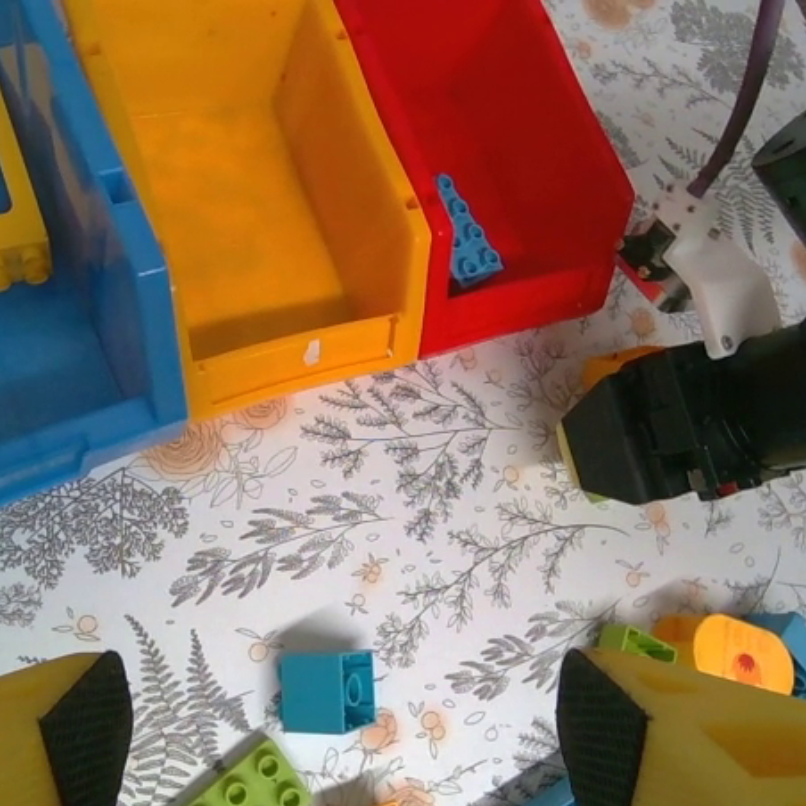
Is a leftward sweep from the image centre the one that risks meeting the red bin @ (539, 107)?
Answer: no
Of two statements, 'the orange-yellow bin @ (236, 197) is left of the centre' and 'the orange-yellow bin @ (236, 197) is right of the centre', which is false, the first or the second?
Answer: the second
